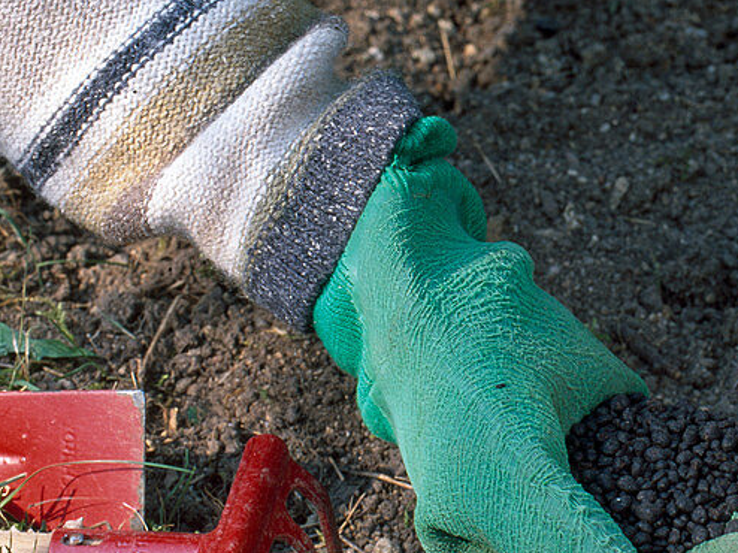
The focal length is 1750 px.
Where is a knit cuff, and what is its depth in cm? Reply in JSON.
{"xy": [324, 196], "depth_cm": 59.0}
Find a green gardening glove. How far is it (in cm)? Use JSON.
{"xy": [514, 423], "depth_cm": 53.0}
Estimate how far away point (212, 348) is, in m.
0.661
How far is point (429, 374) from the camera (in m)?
0.555
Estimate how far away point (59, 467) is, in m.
0.598
